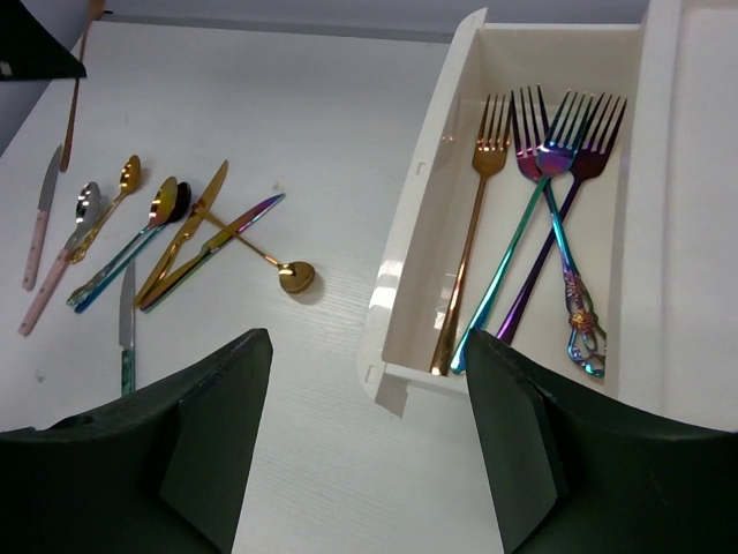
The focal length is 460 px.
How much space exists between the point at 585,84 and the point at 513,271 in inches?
5.50

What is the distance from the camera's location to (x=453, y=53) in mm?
298

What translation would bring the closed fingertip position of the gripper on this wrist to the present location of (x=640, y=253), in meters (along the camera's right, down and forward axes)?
(0.122, -0.030, 0.050)

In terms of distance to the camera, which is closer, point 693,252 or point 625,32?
point 693,252

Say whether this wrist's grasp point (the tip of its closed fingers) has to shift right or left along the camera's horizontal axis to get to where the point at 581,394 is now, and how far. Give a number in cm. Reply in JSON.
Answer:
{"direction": "right", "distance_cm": 4.2}

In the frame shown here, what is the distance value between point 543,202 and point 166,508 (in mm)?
292

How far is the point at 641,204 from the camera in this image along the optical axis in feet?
0.680

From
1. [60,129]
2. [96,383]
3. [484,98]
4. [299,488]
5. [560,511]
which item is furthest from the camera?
[60,129]

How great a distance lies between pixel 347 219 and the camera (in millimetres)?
523

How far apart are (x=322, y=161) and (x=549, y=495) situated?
0.525 metres

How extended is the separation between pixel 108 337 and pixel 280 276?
222 mm

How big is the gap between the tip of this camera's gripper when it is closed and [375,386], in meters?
0.083

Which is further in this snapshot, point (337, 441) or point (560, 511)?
point (337, 441)

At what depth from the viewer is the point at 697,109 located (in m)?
0.226

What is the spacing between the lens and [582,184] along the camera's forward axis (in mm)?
307

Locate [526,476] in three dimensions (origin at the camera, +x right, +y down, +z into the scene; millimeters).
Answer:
(33, 40, 91)

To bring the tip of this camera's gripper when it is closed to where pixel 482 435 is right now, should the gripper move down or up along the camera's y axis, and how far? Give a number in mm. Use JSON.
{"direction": "down", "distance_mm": 25}

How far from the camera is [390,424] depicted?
0.428 m

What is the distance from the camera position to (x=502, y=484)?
0.356ft

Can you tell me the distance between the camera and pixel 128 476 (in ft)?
0.214

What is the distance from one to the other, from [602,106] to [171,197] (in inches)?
18.75

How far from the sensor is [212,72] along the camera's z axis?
0.670m

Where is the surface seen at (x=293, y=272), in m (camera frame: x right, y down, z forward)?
(-0.077, -0.002, 0.491)

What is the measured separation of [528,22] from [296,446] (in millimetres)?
550

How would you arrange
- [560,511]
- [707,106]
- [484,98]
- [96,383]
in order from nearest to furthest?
[560,511], [707,106], [484,98], [96,383]

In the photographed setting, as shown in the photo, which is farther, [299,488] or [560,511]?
[299,488]

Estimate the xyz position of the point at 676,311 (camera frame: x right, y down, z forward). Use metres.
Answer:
(0.134, 0.015, 0.193)
